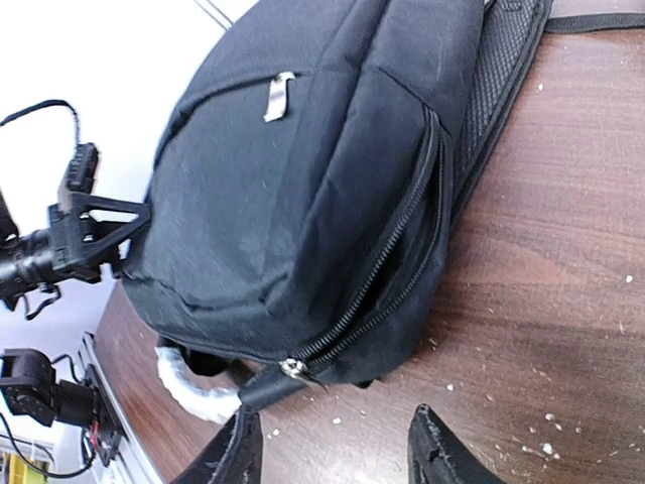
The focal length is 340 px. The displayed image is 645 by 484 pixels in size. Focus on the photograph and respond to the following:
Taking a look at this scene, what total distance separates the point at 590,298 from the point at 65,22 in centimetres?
80.5

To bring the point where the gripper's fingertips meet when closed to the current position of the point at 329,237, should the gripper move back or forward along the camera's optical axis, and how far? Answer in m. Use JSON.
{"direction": "forward", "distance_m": 0.021}

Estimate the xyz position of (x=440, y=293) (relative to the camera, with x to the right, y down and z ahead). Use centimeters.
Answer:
(6.5, 3.1, 18.6)

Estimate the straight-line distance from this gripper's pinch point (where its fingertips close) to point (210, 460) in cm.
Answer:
4.1

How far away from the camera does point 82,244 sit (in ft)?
0.789

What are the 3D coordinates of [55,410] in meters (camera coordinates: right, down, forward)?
(-0.346, 0.217, 0.301)

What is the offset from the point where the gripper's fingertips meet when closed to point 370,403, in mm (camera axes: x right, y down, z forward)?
(23, 39, 88)

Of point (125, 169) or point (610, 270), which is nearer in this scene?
point (610, 270)

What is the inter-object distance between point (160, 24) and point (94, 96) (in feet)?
0.706

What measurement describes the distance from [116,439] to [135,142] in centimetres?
51.4

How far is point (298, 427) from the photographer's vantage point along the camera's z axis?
0.651 feet

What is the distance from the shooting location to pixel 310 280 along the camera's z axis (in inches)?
4.39

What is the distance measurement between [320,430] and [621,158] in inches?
9.68

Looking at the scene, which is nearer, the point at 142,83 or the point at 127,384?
the point at 127,384

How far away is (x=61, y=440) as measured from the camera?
0.426 metres

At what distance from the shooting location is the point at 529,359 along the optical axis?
0.141 meters

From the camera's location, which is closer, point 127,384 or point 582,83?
point 582,83

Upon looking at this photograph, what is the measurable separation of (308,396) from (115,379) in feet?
1.113

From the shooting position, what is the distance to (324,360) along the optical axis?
13.0 centimetres

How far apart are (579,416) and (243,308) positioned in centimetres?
15.7

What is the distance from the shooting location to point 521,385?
13.7 centimetres

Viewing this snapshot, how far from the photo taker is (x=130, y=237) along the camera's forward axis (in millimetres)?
272

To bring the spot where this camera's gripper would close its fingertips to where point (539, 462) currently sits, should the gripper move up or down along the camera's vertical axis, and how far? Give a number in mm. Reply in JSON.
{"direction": "down", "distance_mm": 48}

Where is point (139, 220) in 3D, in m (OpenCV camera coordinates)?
(-0.168, -0.018, 0.275)

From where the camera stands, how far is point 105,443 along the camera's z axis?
1.006ft

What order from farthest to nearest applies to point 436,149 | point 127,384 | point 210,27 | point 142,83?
point 210,27
point 142,83
point 127,384
point 436,149

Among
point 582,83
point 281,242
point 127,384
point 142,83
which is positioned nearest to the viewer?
point 281,242
